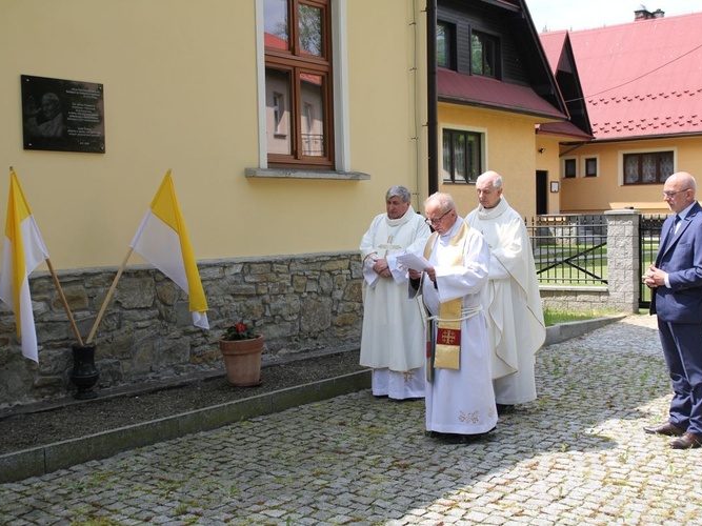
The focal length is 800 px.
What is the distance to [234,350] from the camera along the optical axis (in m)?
7.40

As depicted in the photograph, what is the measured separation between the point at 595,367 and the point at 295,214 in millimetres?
3804

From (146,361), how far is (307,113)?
11.6 ft

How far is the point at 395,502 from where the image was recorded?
4.81 m

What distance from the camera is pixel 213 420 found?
6.53 metres

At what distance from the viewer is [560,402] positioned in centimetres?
733

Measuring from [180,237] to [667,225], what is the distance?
4095 mm

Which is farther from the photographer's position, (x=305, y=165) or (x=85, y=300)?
(x=305, y=165)

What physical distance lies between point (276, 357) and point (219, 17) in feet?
12.1

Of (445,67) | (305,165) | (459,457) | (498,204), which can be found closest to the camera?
(459,457)

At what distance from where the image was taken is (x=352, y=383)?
794 cm

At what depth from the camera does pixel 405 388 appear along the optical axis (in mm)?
7518

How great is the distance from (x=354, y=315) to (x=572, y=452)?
14.5 feet

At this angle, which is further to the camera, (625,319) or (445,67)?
(445,67)

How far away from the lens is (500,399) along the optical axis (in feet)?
22.7

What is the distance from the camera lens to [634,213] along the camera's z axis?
41.7ft

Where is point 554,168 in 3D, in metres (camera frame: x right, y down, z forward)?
(7.37, -3.42, 28.89)

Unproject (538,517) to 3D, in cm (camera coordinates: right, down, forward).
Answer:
(106, 144, 451)

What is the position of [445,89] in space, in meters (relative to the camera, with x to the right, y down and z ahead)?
(2.45, -4.47, 20.58)

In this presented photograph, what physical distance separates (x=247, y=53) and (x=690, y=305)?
5252mm

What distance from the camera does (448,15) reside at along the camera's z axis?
860 inches

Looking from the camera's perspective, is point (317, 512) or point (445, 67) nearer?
point (317, 512)

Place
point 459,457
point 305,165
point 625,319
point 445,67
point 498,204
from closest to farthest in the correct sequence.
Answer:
point 459,457 → point 498,204 → point 305,165 → point 625,319 → point 445,67
